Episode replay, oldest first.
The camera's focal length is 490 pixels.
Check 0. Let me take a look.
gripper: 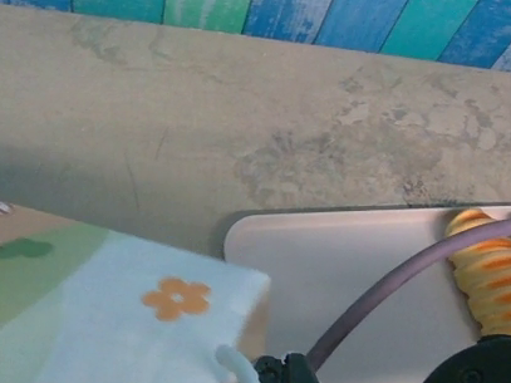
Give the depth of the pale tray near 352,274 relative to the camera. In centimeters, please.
Estimated at 43.6 cm.

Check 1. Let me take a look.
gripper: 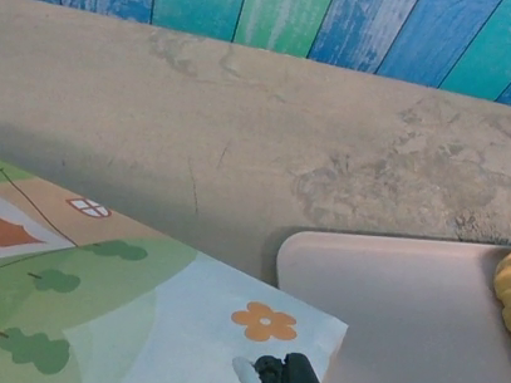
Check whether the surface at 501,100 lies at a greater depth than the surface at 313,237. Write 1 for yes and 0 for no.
1

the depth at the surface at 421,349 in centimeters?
It's roughly 40.9 cm from the lens.

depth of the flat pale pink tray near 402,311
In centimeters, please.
42.4 cm, roughly.

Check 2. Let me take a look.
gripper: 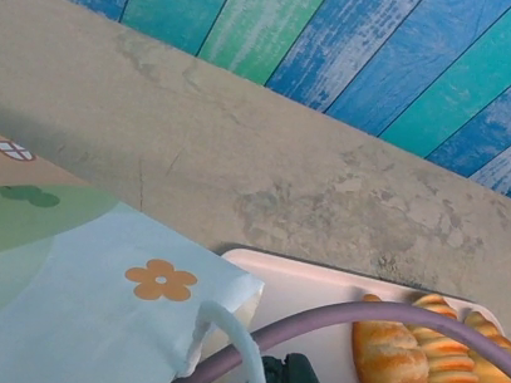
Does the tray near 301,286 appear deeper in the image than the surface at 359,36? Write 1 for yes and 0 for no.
0

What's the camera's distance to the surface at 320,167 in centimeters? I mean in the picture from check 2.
Maybe 58.7 cm.

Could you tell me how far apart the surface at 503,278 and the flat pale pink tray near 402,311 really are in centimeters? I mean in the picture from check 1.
That's roughly 11.1 cm.

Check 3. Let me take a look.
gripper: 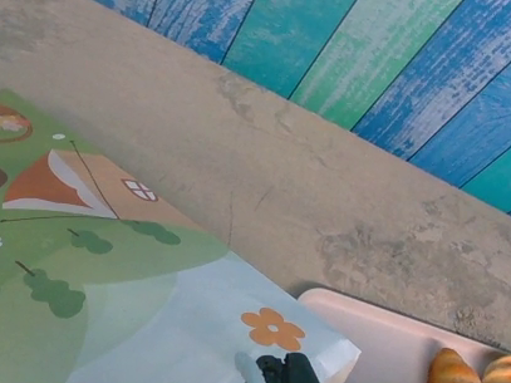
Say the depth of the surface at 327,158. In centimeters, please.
Approximately 57.6 cm.

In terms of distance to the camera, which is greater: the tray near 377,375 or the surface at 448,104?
The surface at 448,104 is the farther one.

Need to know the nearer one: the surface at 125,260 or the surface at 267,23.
The surface at 125,260, I think.

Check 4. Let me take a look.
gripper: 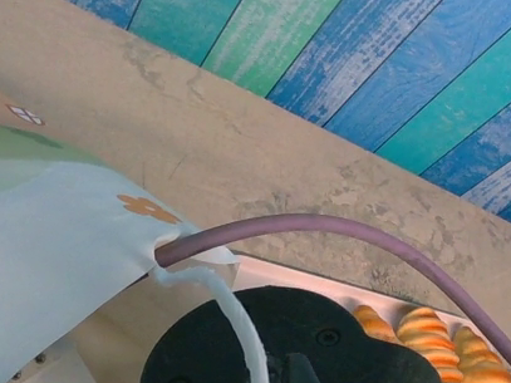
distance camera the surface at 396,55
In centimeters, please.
The surface at 396,55 sits about 60.4 cm away.

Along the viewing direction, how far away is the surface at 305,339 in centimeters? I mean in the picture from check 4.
Close to 12.3 cm.

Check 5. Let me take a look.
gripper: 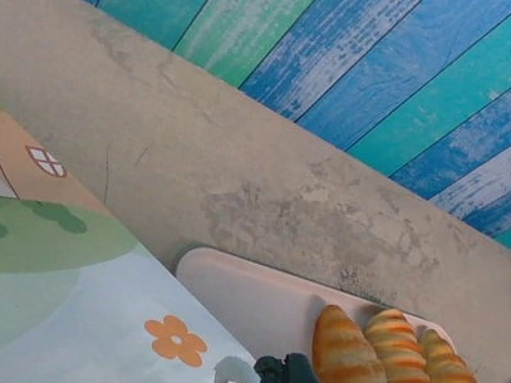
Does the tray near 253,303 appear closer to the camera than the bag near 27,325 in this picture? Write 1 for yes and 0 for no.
0

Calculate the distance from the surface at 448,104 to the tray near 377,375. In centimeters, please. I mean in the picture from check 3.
Around 34.5 cm, point to point.

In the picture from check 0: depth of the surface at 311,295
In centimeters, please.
The depth is 41.3 cm.

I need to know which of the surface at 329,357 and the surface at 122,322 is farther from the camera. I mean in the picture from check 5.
The surface at 329,357.

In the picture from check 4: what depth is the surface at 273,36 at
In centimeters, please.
Depth: 58.8 cm.

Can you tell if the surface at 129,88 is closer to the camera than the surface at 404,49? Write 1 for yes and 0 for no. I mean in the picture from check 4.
1

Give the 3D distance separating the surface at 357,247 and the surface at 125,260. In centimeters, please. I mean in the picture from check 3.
About 32.9 cm apart.

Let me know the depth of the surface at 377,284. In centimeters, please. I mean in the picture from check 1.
Somewhere near 43.3 cm.

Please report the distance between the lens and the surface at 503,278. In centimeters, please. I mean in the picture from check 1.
The surface at 503,278 sits about 45.0 cm away.

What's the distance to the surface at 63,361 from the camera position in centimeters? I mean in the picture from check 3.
About 19.6 cm.

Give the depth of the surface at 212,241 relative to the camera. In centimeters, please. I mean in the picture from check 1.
Around 41.6 cm.

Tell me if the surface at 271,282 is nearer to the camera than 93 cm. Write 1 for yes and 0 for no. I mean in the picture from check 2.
1

